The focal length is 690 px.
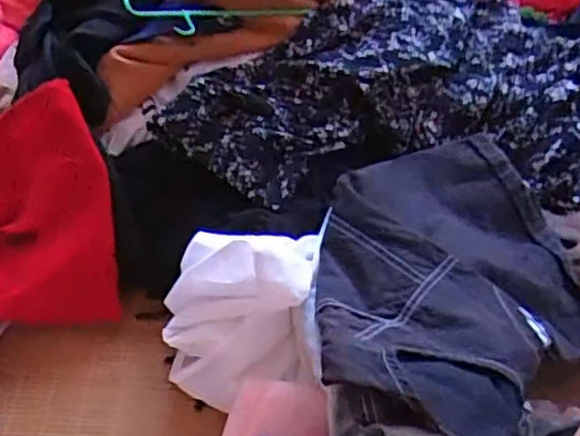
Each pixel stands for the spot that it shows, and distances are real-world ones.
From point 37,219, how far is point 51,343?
0.415ft

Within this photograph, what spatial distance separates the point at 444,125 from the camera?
30.02 inches

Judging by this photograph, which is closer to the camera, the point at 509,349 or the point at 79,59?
the point at 509,349

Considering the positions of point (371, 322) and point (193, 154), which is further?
point (193, 154)

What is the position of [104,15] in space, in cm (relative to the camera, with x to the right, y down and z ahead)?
(-19.6, -21.4, 71.6)

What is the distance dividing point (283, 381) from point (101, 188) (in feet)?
0.852

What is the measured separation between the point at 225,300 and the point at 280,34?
0.976 ft

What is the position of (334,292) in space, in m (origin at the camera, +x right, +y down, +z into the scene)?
(0.039, 0.065, 0.606)

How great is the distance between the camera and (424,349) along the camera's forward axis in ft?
1.783

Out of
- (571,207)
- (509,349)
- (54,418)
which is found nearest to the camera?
(509,349)

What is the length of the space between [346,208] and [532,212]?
0.663 feet

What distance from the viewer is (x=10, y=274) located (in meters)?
0.652

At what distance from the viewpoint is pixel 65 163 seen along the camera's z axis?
661 mm

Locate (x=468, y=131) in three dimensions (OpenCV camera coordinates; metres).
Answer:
(0.197, -0.096, 0.762)

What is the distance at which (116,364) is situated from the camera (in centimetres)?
68.0

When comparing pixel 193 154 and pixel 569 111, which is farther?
pixel 569 111

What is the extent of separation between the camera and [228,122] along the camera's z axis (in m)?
0.683

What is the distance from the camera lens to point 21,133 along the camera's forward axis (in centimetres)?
66.7

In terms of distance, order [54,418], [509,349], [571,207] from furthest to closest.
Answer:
1. [571,207]
2. [54,418]
3. [509,349]

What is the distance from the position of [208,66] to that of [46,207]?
22.8cm

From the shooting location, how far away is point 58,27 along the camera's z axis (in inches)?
30.99

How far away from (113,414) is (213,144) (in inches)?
10.73

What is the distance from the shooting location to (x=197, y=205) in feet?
2.233
